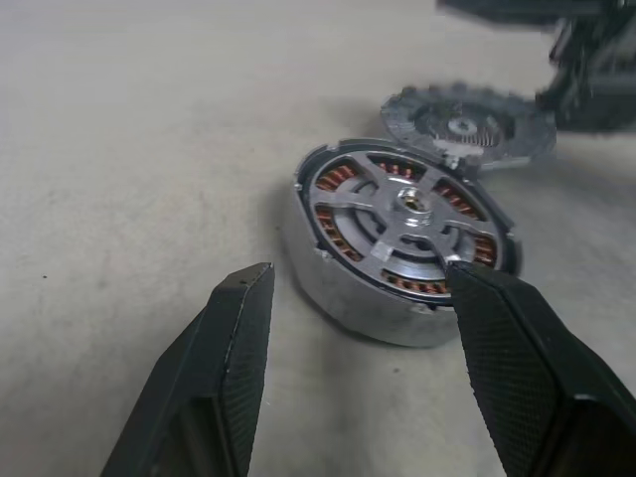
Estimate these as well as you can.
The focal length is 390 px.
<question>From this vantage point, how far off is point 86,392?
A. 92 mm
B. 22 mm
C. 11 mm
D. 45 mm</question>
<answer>A</answer>
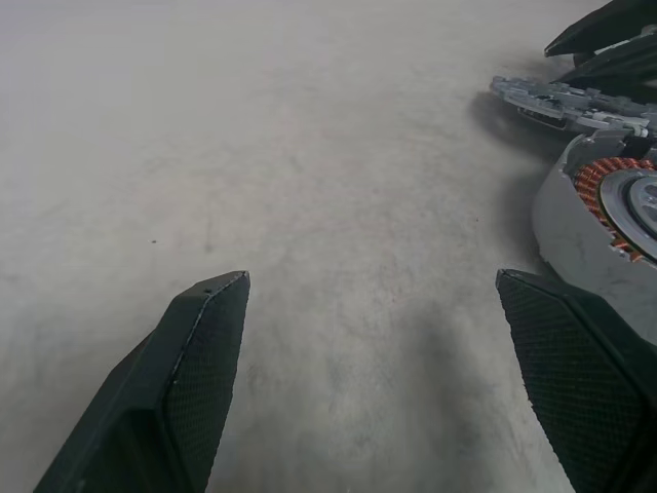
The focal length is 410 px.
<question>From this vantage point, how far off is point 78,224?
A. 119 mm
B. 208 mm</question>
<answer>A</answer>
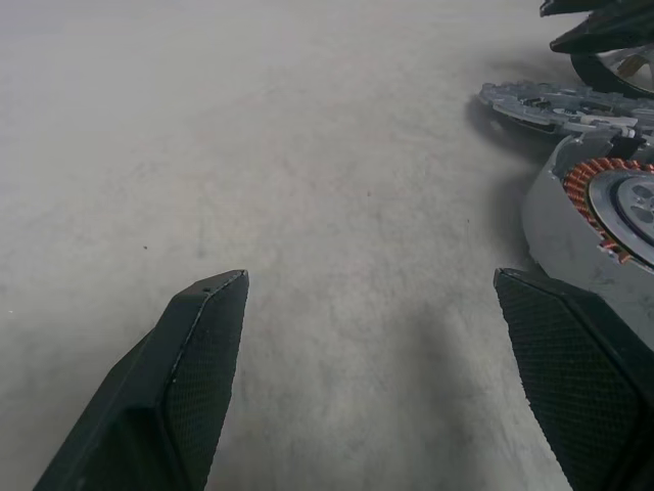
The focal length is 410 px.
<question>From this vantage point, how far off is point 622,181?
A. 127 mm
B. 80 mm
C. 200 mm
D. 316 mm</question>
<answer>A</answer>
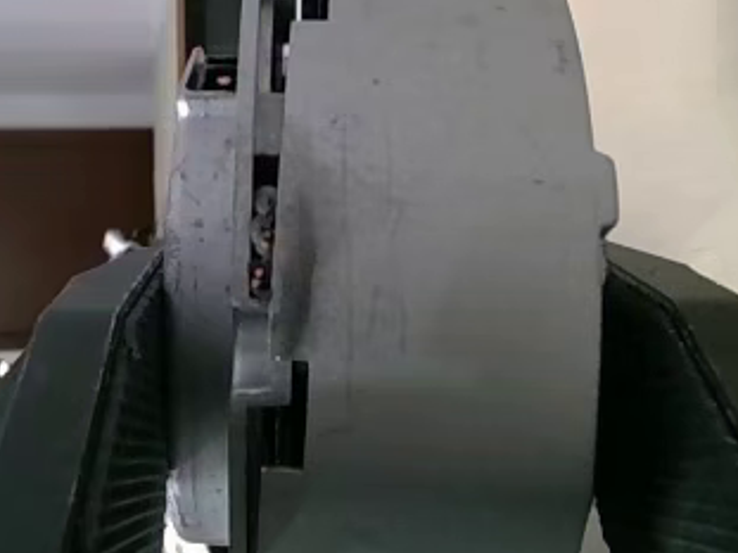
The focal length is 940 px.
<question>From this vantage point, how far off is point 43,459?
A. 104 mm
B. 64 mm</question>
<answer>B</answer>
